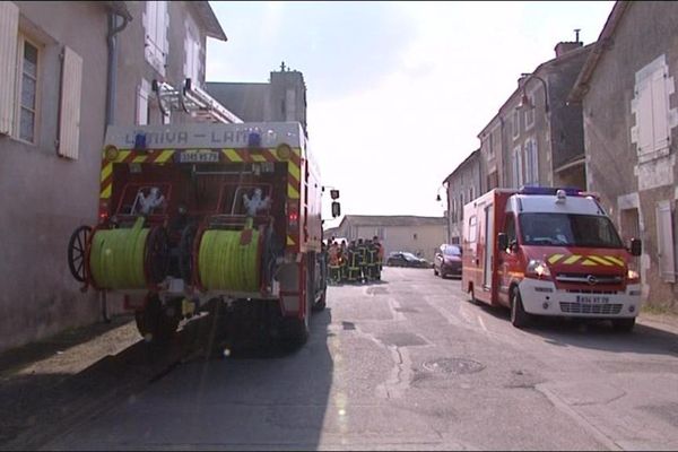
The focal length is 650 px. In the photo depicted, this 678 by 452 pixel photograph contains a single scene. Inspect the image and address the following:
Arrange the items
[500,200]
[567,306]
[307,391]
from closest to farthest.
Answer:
[307,391], [567,306], [500,200]

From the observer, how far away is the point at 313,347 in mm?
9250

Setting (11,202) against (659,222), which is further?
(659,222)

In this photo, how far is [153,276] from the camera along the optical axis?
712cm

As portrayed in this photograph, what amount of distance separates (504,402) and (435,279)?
2242cm

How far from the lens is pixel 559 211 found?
12.3 meters

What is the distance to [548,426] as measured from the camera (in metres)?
5.38

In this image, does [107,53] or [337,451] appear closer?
[337,451]

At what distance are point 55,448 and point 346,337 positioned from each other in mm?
5905

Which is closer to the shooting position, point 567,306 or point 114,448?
point 114,448

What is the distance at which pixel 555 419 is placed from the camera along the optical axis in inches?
220

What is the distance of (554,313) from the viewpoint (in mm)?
11039

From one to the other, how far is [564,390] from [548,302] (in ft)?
14.8

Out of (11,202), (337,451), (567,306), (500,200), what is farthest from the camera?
(500,200)

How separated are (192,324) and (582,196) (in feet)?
25.9

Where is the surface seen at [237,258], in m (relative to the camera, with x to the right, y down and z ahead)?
(-1.07, 0.34, 6.82)

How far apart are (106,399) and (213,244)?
1.85 m

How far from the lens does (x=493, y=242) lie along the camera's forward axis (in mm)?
13359

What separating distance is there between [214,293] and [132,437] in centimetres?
233

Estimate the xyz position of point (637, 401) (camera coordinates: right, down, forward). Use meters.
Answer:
(2.93, 1.72, 6.34)

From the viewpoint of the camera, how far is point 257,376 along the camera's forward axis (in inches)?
286

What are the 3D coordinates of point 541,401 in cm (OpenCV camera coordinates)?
(195, 169, 622)

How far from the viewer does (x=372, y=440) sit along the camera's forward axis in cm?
493
